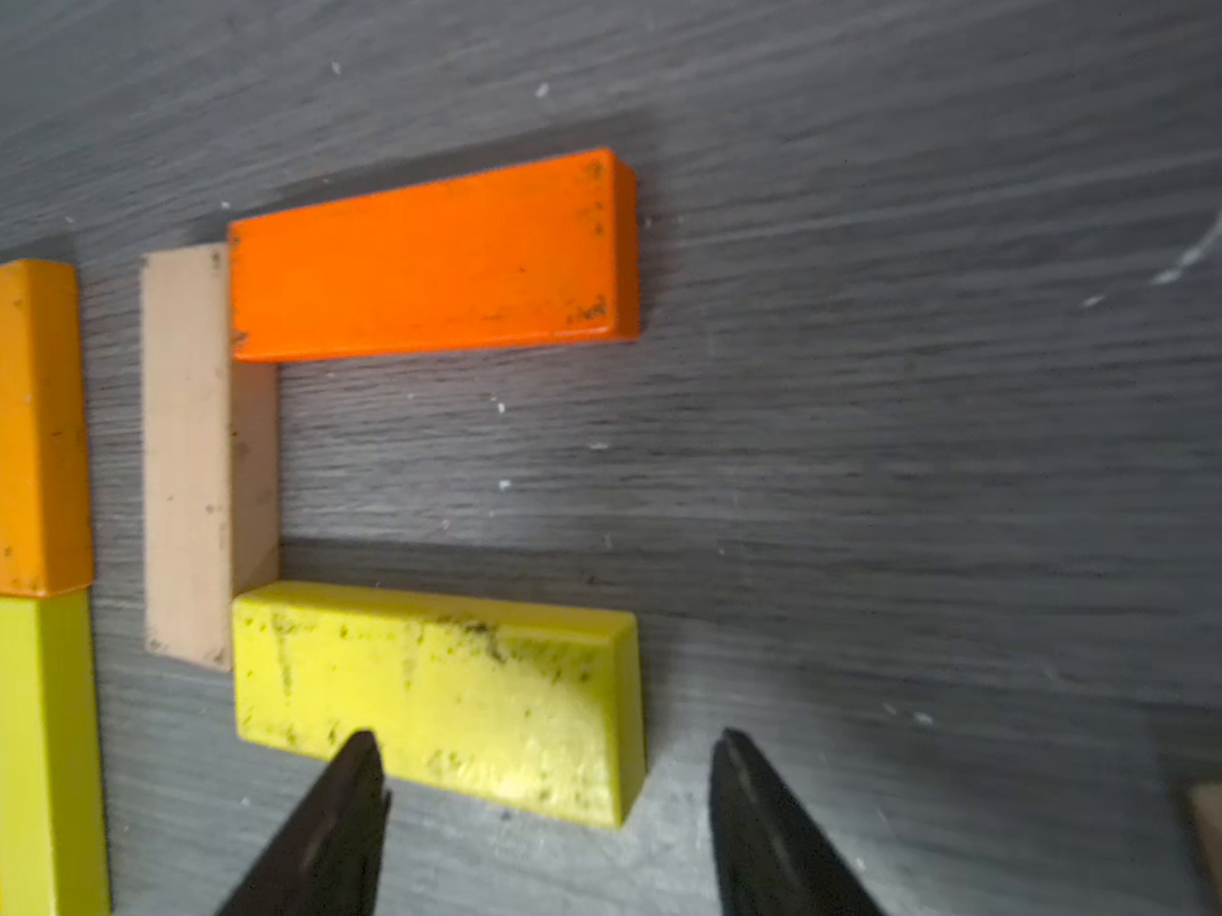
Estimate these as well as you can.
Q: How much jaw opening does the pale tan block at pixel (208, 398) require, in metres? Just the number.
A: 0.033
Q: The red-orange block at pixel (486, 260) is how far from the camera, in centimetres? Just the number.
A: 11.5
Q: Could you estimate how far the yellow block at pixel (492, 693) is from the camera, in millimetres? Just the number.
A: 117
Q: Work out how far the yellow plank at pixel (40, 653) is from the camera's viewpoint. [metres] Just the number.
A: 0.181
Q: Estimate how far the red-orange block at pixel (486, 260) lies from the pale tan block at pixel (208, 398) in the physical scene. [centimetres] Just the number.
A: 7.8
